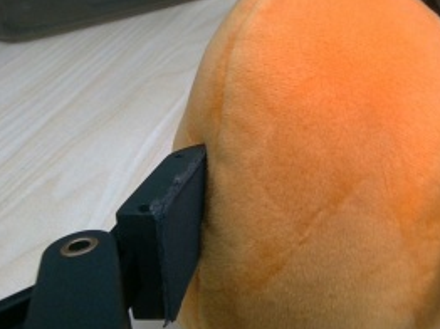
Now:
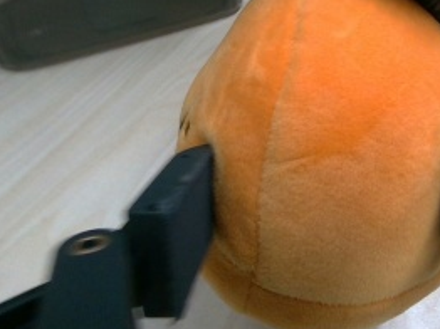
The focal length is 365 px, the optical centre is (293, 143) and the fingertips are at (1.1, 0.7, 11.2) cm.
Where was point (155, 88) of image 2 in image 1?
[153, 58]
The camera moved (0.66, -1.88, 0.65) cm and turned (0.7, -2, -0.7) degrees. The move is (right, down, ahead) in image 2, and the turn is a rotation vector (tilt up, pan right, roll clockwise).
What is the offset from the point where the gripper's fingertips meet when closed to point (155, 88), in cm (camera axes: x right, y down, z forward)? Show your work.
In image 1: (153, 58)
Lens distortion: small
With the camera's turn undone = (153, 58) rotated by (-0.7, 2, 0.7) degrees = (169, 62)
Parallax in y = 62 - 88 = -26 px
Pixels from centre = 62 - 143 = -81 px
Depth = (focal length * move down - pixels from centre * move ahead) / parallax = (365 * (-1.88) - (-81) * 0.65) / (-26) = (-686.2 - (-52.65)) / (-26) = -633.55 / (-26) = 24.4 cm
Right of the camera = (x - centre x) * depth / focal length = (155 - 293) * 24.4 / 365 = -9.2 cm
Down from the camera = (y - centre y) * depth / focal length = (88 - 143) * 24.4 / 365 = -3.7 cm
Offset = (right, down, depth) - fingertips = (-9.2, -3.7, 24.4) - (1.1, 0.7, 11.2) = (-10.3, -4.4, 13.2) cm
Would the fingertips close on that exact spot? no
